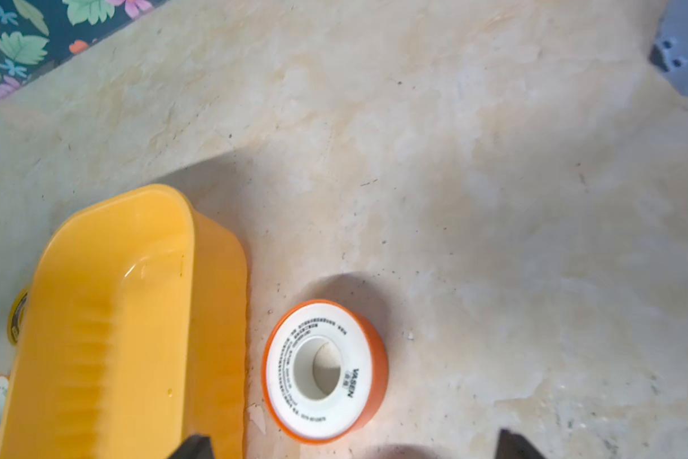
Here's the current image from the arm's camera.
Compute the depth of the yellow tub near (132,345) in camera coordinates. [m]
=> 0.305 m
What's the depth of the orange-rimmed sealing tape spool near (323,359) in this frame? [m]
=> 0.236 m
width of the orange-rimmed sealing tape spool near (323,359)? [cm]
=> 7.4 cm
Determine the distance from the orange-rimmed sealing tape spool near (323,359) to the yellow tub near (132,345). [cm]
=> 17.3 cm
